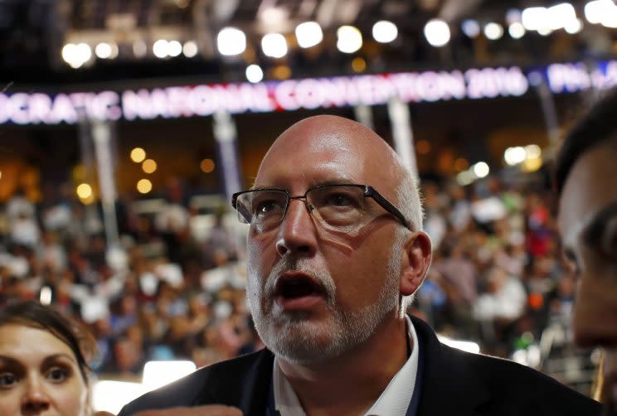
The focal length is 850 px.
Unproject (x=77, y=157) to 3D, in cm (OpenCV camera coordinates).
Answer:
(-524, -116, 1919)

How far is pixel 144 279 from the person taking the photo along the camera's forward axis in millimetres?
11172

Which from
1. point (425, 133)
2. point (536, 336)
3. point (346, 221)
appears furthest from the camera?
point (425, 133)

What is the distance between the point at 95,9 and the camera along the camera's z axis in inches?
885

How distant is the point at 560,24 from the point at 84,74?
11.6 metres

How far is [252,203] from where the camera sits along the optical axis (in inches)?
84.0

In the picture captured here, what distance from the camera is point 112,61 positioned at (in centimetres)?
1784

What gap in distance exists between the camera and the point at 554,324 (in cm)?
998

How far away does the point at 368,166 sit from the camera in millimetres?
2107

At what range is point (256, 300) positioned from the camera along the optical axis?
2008 millimetres

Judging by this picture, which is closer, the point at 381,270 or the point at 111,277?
the point at 381,270

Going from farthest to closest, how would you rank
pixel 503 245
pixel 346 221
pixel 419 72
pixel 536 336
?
pixel 419 72 > pixel 503 245 > pixel 536 336 > pixel 346 221

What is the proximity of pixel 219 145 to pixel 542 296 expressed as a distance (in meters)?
10.1

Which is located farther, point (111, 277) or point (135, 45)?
point (135, 45)

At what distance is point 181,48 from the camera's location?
73.7ft

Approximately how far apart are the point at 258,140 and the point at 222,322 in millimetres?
11315

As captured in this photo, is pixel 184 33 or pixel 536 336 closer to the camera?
pixel 536 336

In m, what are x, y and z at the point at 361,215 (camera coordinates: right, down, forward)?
(0.13, 0.02, 2.04)

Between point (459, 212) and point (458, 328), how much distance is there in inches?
148

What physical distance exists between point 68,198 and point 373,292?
12.7 m

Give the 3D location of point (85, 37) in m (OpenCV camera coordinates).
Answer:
(-5.69, -4.35, 21.62)

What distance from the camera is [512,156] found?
2230cm

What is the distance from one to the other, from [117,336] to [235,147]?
10715mm
